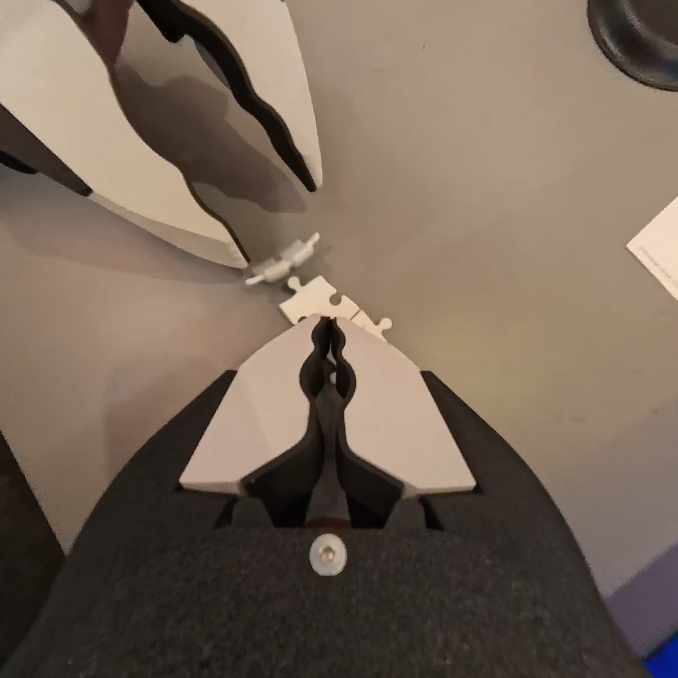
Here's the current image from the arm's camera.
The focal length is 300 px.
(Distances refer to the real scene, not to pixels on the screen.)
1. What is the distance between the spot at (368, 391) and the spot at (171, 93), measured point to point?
about 187 millimetres
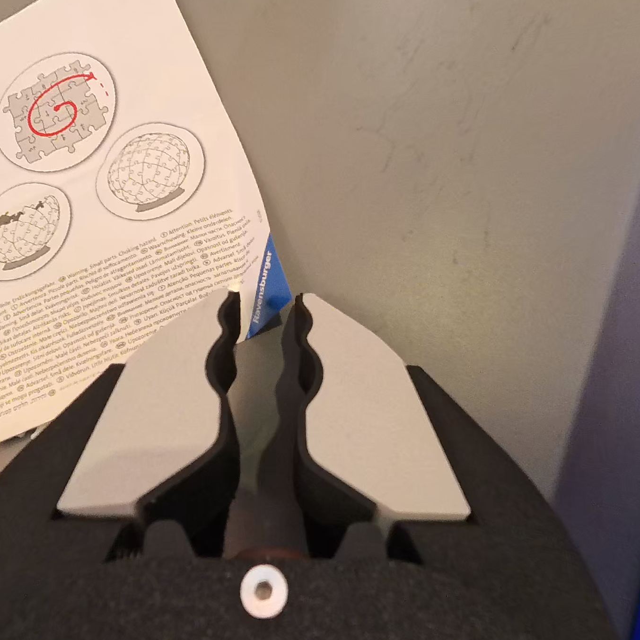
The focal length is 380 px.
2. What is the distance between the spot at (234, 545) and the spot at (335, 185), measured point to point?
about 143 millimetres
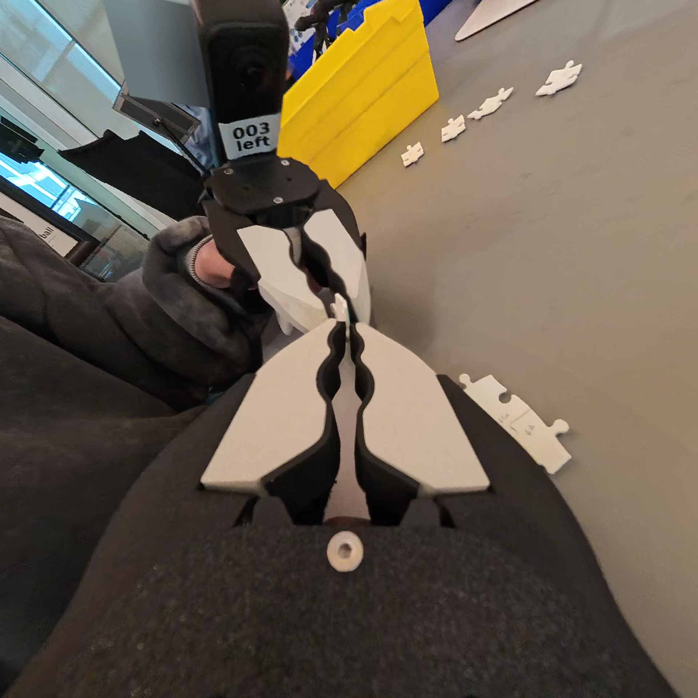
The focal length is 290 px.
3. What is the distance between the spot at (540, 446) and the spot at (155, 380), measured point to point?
about 366 millimetres
